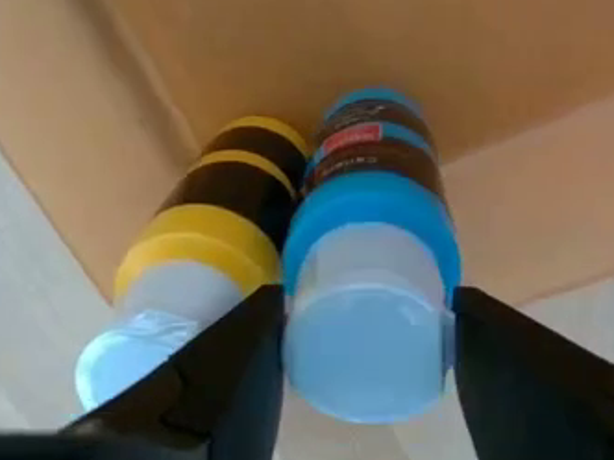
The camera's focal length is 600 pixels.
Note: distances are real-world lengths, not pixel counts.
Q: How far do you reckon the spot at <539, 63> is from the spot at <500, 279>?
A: Roughly 72 millimeters.
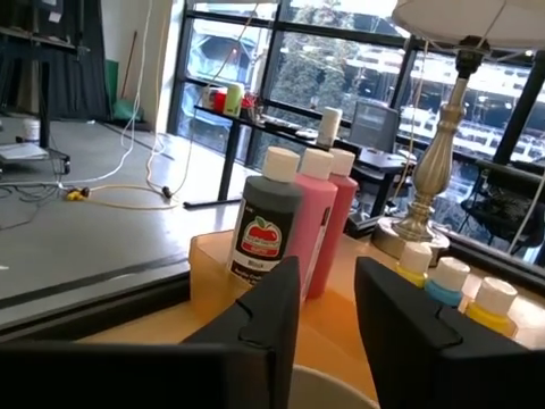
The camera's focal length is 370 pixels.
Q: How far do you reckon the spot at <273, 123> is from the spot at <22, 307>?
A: Roughly 1638 millimeters.
